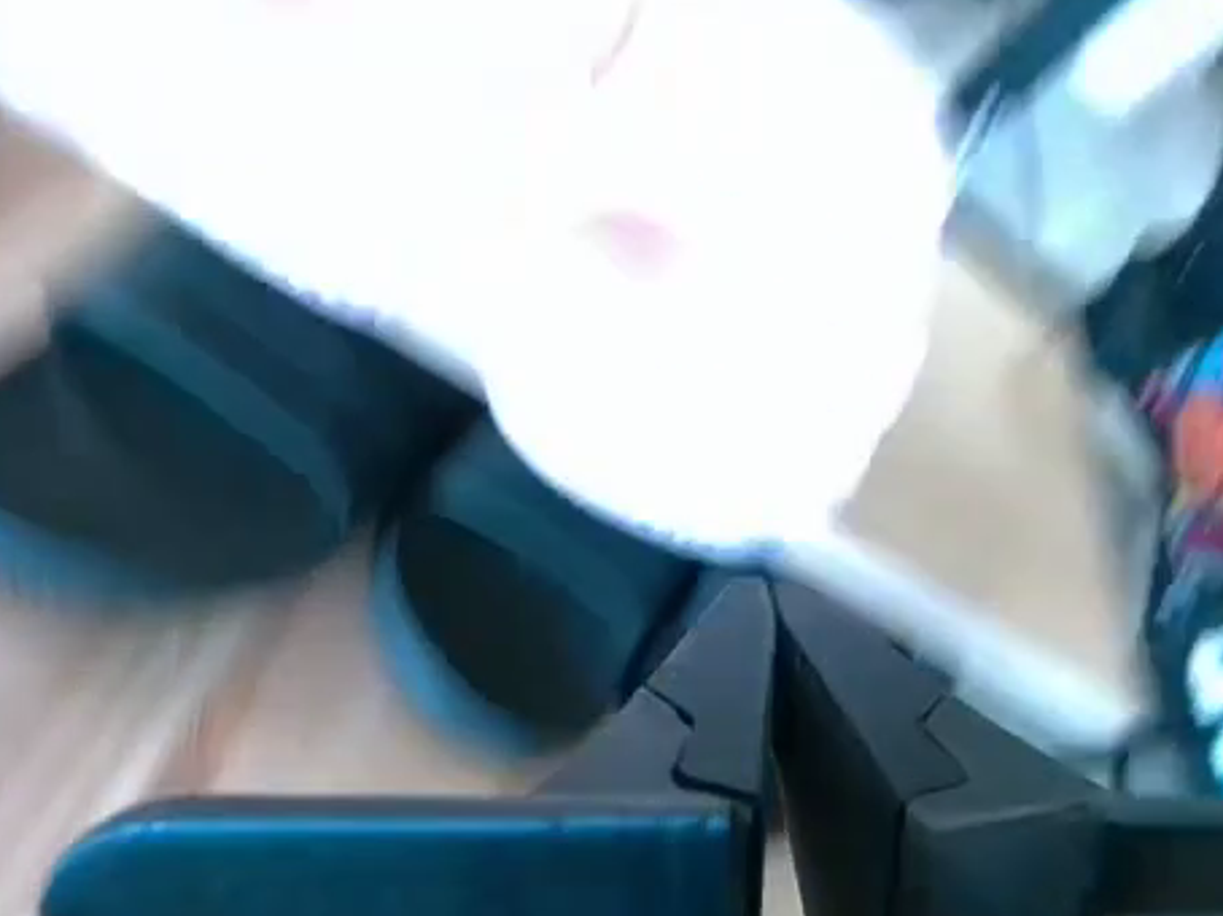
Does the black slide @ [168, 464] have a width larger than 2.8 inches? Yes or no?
yes

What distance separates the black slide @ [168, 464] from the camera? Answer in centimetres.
24.7

